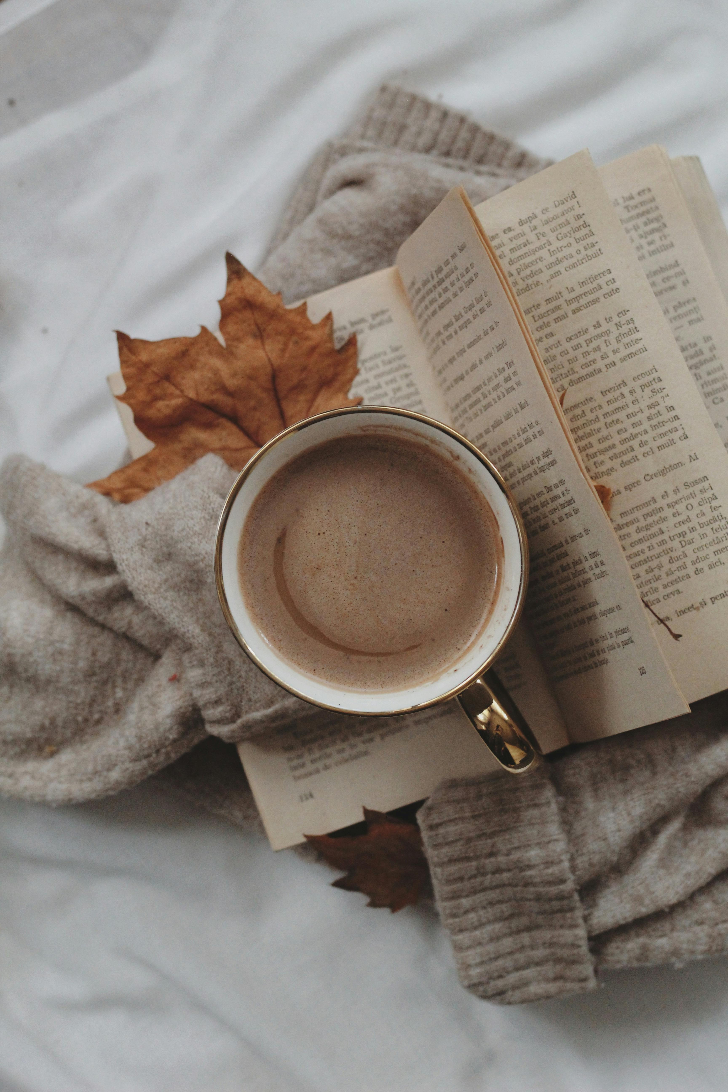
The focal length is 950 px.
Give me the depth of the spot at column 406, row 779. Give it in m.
0.331 m
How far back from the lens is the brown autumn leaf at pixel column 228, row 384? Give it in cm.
33.6 cm
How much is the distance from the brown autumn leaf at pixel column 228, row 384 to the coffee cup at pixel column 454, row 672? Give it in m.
0.129 m
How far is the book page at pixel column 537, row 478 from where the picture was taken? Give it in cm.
29.9 cm
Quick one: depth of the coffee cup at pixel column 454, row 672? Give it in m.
0.296 m
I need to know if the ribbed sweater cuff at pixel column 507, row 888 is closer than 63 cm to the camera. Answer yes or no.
yes
